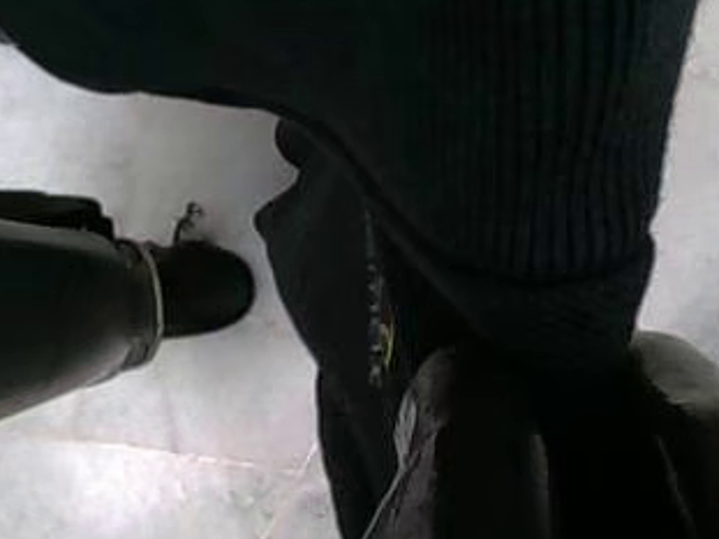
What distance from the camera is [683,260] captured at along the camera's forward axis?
0.738 m

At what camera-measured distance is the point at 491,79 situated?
0.207 feet

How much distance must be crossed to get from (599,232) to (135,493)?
71.4 cm

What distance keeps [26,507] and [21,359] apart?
0.466 metres

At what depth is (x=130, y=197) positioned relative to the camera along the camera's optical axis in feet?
2.389

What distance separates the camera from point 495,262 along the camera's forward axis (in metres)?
0.071

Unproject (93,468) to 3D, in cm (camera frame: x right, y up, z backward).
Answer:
(-20.5, -15.5, -73.1)

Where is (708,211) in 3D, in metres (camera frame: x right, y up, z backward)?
(0.283, 0.047, -0.736)

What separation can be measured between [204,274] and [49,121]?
0.564ft

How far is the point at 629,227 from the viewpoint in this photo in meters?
0.069

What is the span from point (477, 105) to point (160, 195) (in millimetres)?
684

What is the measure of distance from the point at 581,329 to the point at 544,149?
0.016m

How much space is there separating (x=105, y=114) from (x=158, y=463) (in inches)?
10.74

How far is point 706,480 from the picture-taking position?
6.2 cm

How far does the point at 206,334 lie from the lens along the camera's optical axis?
28.53 inches

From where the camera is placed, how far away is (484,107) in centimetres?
6.4

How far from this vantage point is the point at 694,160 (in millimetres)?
733

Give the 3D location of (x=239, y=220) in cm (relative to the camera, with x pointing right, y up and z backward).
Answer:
(-9.2, 3.7, -73.1)
